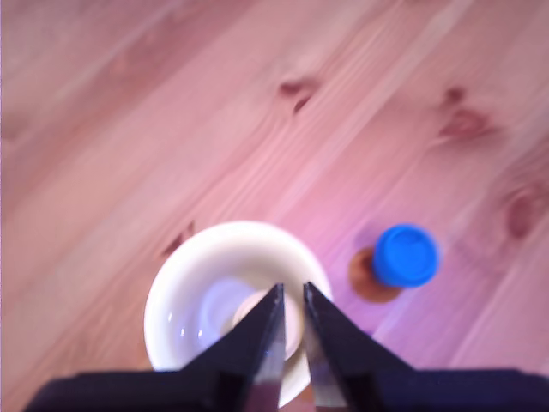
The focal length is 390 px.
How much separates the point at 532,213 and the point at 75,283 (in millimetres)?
314

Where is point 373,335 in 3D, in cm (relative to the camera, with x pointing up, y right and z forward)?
(-7.9, 6.1, 24.5)

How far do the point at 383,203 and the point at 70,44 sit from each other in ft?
0.897

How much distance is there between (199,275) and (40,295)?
0.123 metres

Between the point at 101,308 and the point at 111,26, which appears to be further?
the point at 111,26

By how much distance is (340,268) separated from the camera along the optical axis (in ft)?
0.847

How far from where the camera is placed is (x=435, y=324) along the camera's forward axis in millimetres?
248

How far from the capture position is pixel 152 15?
12.62 inches

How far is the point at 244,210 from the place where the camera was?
26.9 cm

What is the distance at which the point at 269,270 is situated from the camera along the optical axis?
0.664 feet

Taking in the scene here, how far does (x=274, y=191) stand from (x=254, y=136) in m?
0.047

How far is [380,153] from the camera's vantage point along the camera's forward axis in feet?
0.941

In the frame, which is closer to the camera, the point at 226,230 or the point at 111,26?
the point at 226,230

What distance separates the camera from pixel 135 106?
0.960ft

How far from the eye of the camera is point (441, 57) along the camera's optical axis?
316mm

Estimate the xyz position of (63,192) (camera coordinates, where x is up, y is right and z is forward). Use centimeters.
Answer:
(1.2, -14.8, 26.9)

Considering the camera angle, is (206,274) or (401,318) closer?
(206,274)

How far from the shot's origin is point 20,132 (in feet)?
0.928

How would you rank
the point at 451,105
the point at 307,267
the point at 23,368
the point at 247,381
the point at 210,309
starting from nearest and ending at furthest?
the point at 247,381, the point at 307,267, the point at 210,309, the point at 23,368, the point at 451,105

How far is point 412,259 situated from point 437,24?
8.65 inches

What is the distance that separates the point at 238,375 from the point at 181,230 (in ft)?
0.670

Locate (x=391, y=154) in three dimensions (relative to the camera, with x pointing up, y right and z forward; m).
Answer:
(0.041, 0.085, 0.287)

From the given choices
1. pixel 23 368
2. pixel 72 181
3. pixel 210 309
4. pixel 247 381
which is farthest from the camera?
pixel 72 181
